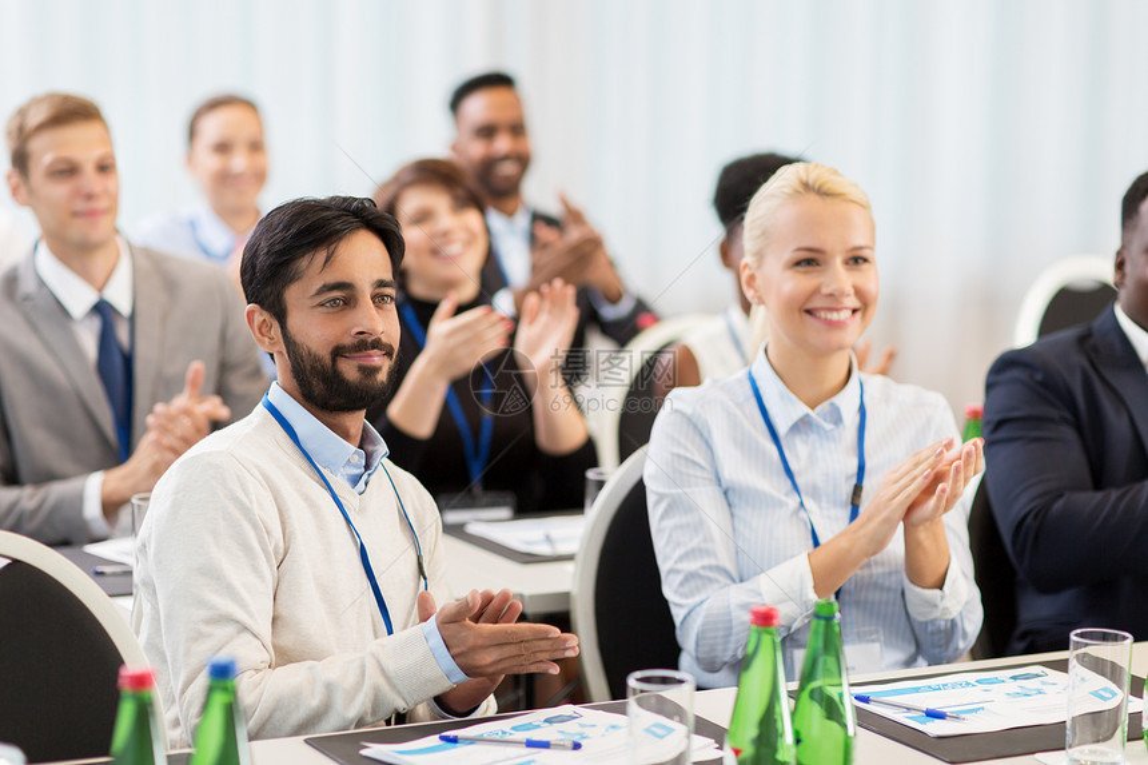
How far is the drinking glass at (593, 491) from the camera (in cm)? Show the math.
Edges: (608, 472), (584, 513)
Physical size parallel to the image plane ~ 6.8 cm
Apparent size = sqrt((608 - 584)**2 + (513 - 472)**2) = 48 px
Focal length ~ 3430 px
Depth = focal length * physical size / apparent size = 3430 * 6.8 / 48 = 485.9 cm
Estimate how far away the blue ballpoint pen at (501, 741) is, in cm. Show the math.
Edges: (439, 736), (581, 746)
Physical size parallel to the image plane ~ 15.6 cm
Apparent size = sqrt((581 - 439)**2 + (746 - 736)**2) = 142 px
Depth = focal length * physical size / apparent size = 3430 * 15.6 / 142 = 376.8 cm
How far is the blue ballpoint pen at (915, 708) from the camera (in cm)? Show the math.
Edges: (852, 696), (964, 719)
Physical size parallel to the image plane ~ 13.1 cm
Apparent size = sqrt((964 - 852)**2 + (719 - 696)**2) = 114 px
Depth = focal length * physical size / apparent size = 3430 * 13.1 / 114 = 394.1 cm
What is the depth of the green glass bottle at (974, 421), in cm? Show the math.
Edges: (973, 404), (971, 439)
Physical size parallel to the image plane ~ 5.3 cm
Apparent size = sqrt((973 - 971)**2 + (439 - 404)**2) = 35 px
Depth = focal length * physical size / apparent size = 3430 * 5.3 / 35 = 519.4 cm
